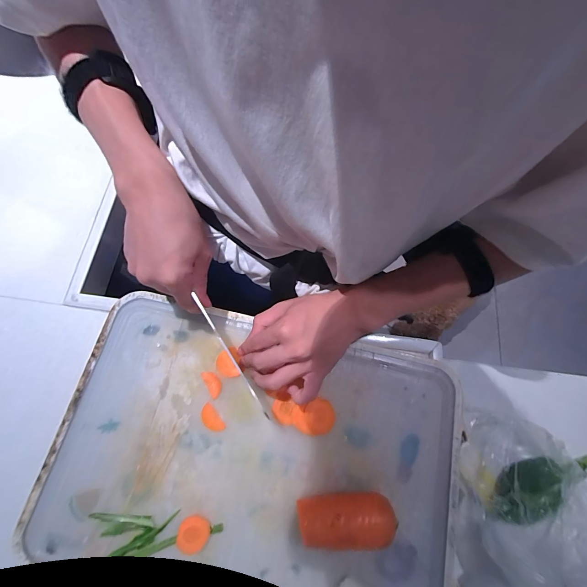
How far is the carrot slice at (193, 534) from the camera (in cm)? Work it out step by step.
Endpoints: (193, 514), (193, 554)
True size ≈ 3.8 cm
Apparent size = 554 − 514 = 40 px
Focal length ≈ 300 px
Distance = focal length × true size / apparent size = 300 × 3.8 / 40 = 28.5 cm
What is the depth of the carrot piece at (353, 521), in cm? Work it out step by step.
Endpoints: (297, 521), (397, 521)
True size ≈ 9.4 cm
Apparent size = 397 − 297 = 100 px
Distance = focal length × true size / apparent size = 300 × 9.4 / 100 = 28.2 cm
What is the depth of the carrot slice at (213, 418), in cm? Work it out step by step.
Endpoints: (205, 404), (223, 430)
True size ≈ 3.4 cm
Apparent size = √((223 − 205)² + (430 − 404)²) = 32 px
Distance = focal length × true size / apparent size = 300 × 3.4 / 32 = 31.9 cm
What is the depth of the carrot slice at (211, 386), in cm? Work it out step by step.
Endpoints: (203, 372), (216, 398)
True size ≈ 3.3 cm
Apparent size = √((216 − 203)² + (398 − 372)²) = 29 px
Distance = focal length × true size / apparent size = 300 × 3.3 / 29 = 34.1 cm
